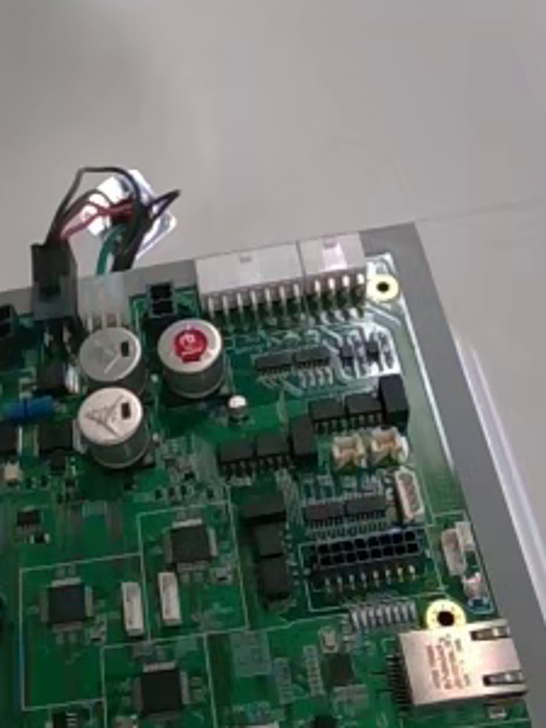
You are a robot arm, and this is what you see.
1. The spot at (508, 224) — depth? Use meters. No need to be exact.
0.49 m
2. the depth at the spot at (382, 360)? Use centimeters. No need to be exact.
28 cm
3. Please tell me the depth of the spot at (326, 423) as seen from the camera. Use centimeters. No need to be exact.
27 cm
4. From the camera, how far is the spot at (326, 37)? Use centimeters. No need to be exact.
58 cm
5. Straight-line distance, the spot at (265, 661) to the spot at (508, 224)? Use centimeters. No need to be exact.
31 cm
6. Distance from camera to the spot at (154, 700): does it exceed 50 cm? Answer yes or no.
no
